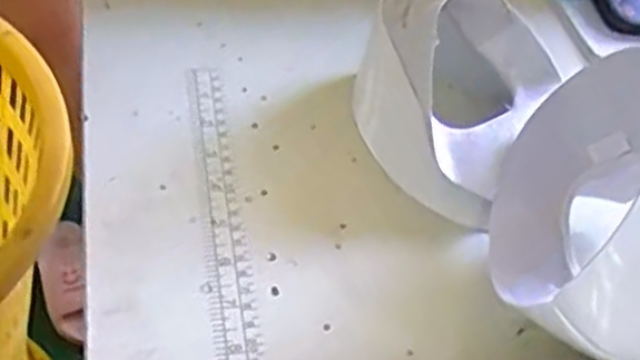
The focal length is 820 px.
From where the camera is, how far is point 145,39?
530mm

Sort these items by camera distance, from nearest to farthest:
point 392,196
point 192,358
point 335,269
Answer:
point 192,358 < point 335,269 < point 392,196

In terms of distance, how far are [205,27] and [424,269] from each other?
0.746 ft

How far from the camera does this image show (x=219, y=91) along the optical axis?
502 millimetres

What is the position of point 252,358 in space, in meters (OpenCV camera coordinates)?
(-0.031, 0.081, 0.376)

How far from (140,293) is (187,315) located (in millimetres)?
26

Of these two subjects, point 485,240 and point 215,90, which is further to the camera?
point 215,90

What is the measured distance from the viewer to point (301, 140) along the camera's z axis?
1.577 feet

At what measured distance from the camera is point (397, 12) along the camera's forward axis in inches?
19.03

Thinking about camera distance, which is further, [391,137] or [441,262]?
[391,137]

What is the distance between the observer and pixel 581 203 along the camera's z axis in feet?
1.387

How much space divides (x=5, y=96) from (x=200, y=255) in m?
0.410

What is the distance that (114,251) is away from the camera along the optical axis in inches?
16.05

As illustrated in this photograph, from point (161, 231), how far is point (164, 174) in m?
0.039

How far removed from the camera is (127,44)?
525 millimetres

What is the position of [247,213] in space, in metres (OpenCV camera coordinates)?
(-0.038, 0.018, 0.436)

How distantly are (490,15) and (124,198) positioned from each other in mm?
239

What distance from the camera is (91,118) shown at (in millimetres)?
476

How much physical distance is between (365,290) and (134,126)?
0.168 metres

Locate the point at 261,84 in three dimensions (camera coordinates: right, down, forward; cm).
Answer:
(-3.6, -5.9, 51.7)

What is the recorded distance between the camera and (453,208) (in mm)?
446

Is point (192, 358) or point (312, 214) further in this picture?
point (312, 214)

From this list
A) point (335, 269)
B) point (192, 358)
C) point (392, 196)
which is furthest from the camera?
point (392, 196)
